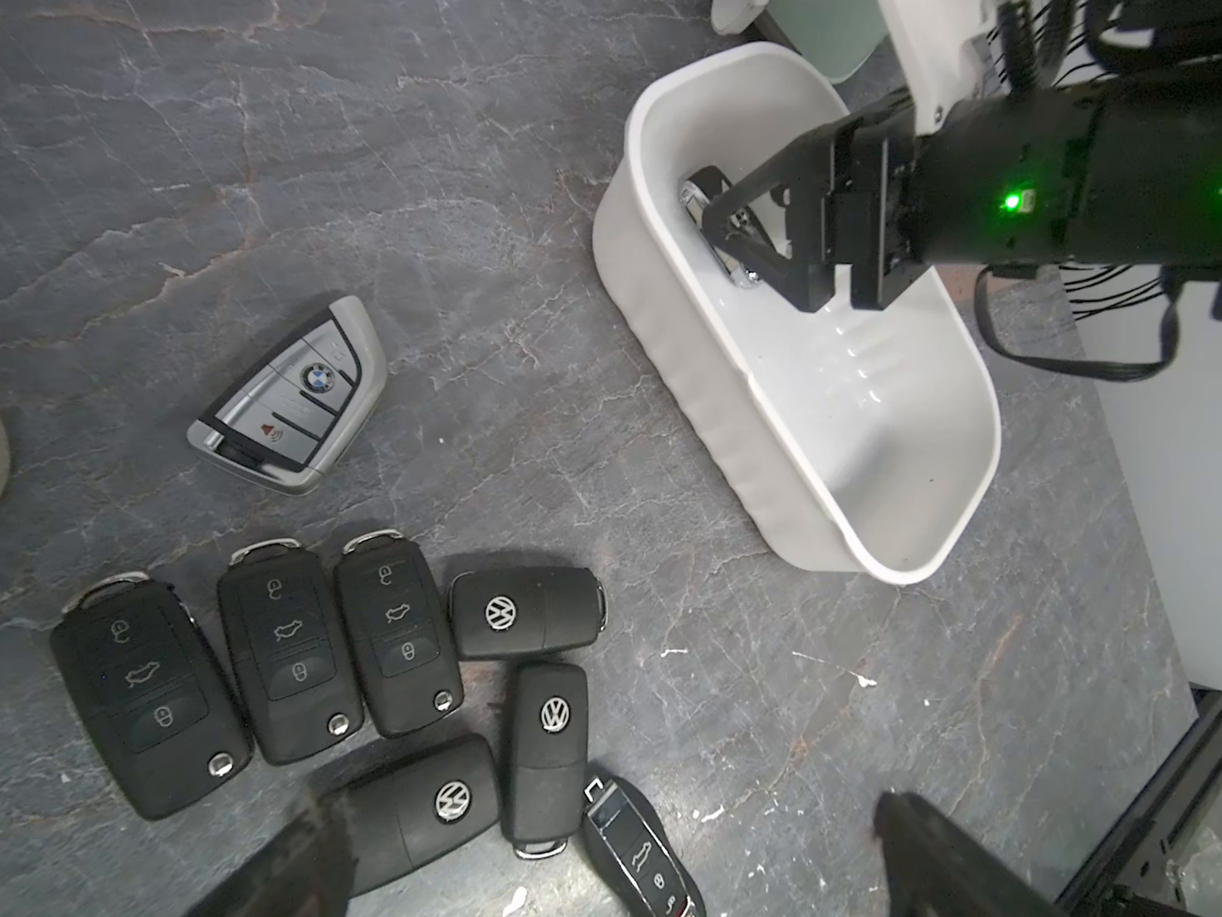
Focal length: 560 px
Which way, left or right in the camera's view, would the car key fob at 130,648 move if kicked on the side turned toward the black flip key at 517,610? Format: JSON
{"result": "left"}

For someone standing opposite the camera and facing it, is the car key fob to their left or right of the black flip key at 517,610? Format: JSON
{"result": "right"}

